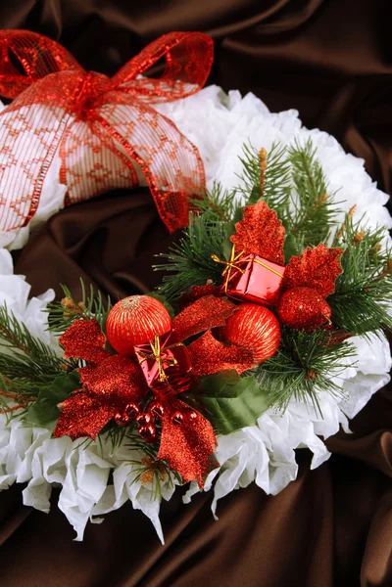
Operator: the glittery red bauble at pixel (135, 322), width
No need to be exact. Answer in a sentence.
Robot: The width across the glittery red bauble at pixel (135, 322) works out to 3 cm.
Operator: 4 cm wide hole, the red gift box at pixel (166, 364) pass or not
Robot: Yep
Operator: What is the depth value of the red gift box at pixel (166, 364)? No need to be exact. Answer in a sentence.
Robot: Relative to the camera, the red gift box at pixel (166, 364) sits at a depth of 42 cm.
